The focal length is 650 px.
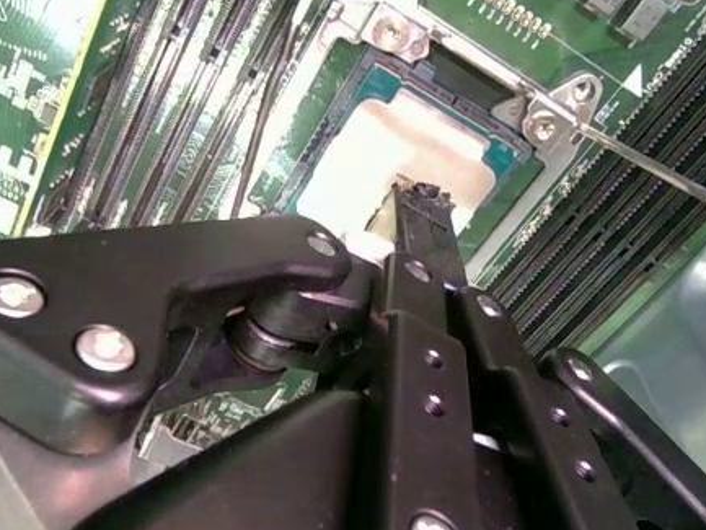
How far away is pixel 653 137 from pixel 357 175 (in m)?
0.079

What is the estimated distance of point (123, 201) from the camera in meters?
0.180

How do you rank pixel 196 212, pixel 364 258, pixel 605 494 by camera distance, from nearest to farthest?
pixel 605 494, pixel 364 258, pixel 196 212

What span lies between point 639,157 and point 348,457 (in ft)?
0.329

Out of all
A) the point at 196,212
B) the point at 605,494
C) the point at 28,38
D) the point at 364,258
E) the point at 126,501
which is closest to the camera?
the point at 126,501

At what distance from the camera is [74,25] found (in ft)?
0.519

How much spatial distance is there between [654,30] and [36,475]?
0.160 meters

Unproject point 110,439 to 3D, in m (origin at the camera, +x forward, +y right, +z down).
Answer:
(0.069, -0.026, 0.019)

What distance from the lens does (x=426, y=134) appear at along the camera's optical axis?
16.3 cm

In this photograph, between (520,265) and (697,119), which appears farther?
(520,265)

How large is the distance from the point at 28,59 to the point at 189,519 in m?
0.144

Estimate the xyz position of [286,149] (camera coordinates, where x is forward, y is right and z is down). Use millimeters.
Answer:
(173, -18, -31)

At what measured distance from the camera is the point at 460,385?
9.1 cm

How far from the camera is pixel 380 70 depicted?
158mm

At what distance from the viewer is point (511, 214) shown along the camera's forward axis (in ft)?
0.602

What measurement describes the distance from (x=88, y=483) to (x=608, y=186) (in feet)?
0.504

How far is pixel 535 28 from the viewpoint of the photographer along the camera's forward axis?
0.513 feet

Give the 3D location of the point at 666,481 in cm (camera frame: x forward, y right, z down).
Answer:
(10.0, 4.9, 3.4)

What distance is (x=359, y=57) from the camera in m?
0.160

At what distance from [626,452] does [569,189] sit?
94 millimetres

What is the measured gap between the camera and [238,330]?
0.111m

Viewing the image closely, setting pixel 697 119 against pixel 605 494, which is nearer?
pixel 605 494
